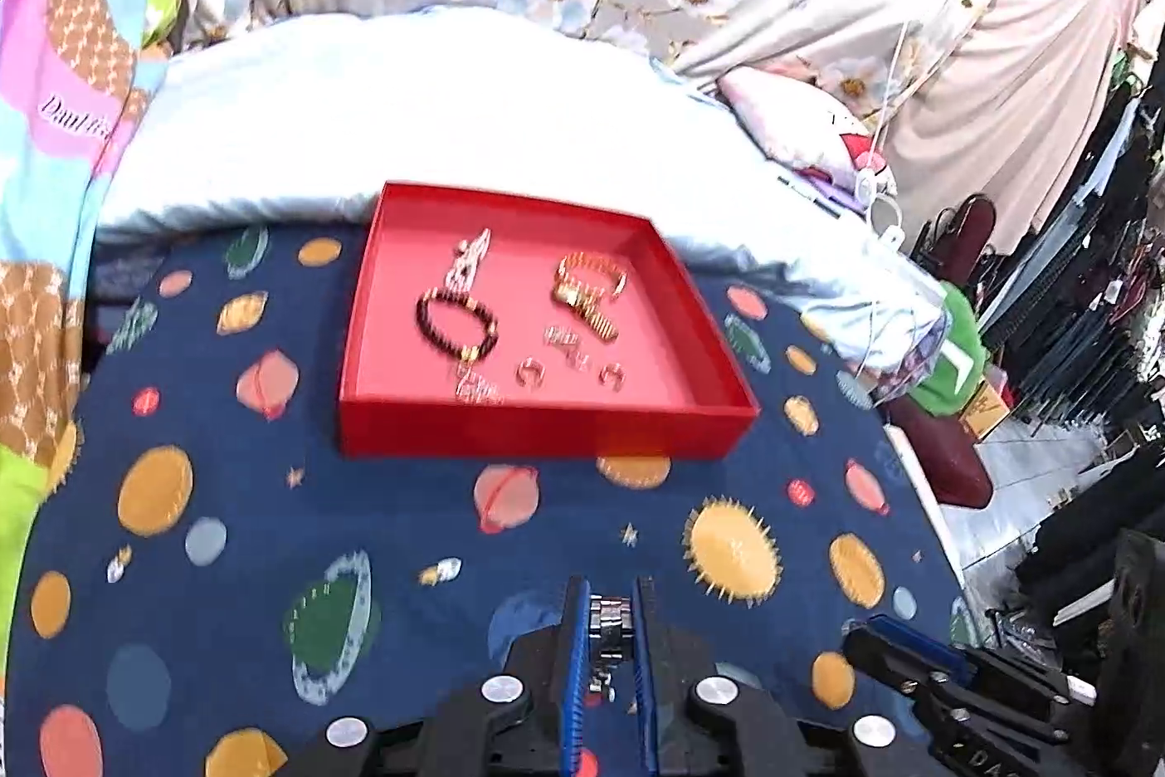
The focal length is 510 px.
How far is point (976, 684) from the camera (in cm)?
17.6
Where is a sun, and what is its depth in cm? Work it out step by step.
Location: (731, 549)
Opposite edges: (693, 511), (770, 595)
Span in the image = sqrt((770 - 693)**2 + (595 - 511)**2) = 114 px
Physical span ~ 7.1 cm
Distance from the camera = focal length * physical span / span in the image = 510 * 7.1 / 114 = 31.8 cm
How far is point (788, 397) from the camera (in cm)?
42.6
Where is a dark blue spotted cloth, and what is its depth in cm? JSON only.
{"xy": [228, 587], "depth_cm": 18.6}
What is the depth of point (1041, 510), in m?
2.355
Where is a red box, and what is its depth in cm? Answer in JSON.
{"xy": [675, 332], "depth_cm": 39.5}
